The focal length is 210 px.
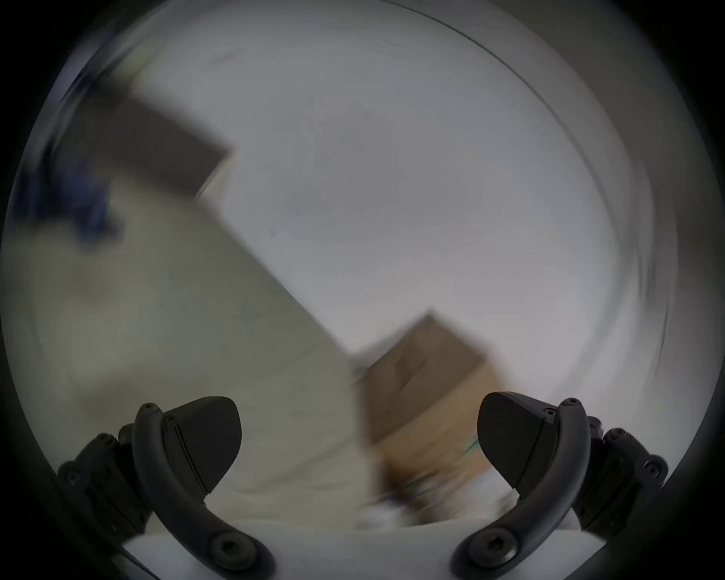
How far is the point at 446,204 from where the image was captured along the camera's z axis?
3.571 ft

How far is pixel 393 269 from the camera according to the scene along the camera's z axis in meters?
1.127

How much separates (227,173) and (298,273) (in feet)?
2.604

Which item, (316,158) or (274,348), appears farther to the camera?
(316,158)

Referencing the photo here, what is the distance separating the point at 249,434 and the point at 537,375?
1885mm

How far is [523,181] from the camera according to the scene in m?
1.077

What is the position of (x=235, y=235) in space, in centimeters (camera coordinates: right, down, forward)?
(-70.3, -30.4, 103.3)

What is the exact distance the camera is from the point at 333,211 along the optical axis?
3.539ft

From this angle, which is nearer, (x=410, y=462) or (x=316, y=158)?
(x=410, y=462)

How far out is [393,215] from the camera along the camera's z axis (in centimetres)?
109.1

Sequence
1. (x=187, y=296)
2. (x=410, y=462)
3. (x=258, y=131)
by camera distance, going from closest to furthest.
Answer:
(x=187, y=296) → (x=410, y=462) → (x=258, y=131)

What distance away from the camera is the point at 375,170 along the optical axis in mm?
1055

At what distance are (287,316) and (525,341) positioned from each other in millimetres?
1511

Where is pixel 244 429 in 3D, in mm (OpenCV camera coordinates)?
(-230, 270, 319)

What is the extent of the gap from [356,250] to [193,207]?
33.96 inches

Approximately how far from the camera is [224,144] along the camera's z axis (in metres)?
0.894

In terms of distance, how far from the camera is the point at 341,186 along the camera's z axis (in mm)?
1062

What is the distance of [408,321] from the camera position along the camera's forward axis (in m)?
1.164

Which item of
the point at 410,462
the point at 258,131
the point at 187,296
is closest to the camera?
the point at 187,296

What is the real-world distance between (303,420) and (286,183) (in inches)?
44.22

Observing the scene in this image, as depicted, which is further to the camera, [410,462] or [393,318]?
[393,318]

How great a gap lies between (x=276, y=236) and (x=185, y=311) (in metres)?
0.779

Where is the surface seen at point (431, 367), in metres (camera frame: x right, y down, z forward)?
(0.251, 0.281, 0.731)
